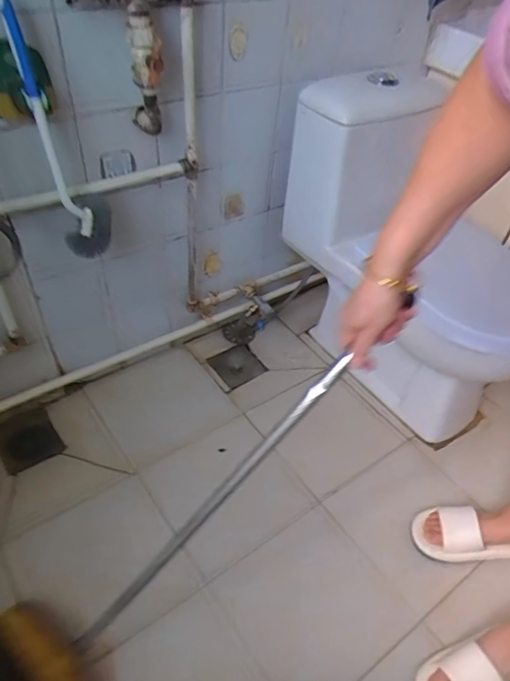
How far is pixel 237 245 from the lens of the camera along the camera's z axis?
135.8 centimetres

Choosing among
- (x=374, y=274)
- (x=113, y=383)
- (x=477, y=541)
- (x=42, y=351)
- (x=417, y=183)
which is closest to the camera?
(x=417, y=183)

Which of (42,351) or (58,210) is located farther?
(42,351)

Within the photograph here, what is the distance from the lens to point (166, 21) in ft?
2.614

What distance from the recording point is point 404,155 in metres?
1.183

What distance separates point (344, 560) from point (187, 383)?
1.956ft

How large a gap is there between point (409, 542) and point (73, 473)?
77.0 centimetres

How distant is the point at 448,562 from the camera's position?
1.029 metres

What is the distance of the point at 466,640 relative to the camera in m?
0.889

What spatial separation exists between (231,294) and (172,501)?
576 mm

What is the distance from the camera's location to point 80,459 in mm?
1142

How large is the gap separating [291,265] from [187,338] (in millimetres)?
380

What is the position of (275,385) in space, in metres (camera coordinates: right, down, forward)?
(0.057, 0.126, 1.350)

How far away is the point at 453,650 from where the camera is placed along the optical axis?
87.3 centimetres

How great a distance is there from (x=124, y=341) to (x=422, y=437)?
0.803 m

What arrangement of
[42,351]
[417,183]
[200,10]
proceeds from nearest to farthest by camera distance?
[417,183]
[200,10]
[42,351]

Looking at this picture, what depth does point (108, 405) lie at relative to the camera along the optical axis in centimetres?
125.0

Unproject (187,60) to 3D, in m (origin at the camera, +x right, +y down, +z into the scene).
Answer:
(-0.116, -0.487, 0.886)

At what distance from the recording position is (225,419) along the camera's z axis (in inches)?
49.70

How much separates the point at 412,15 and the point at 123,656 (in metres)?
1.482

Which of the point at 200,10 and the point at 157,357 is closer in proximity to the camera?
the point at 200,10

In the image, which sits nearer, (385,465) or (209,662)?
(209,662)

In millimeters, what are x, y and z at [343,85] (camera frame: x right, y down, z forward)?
(203, -578, 1143)
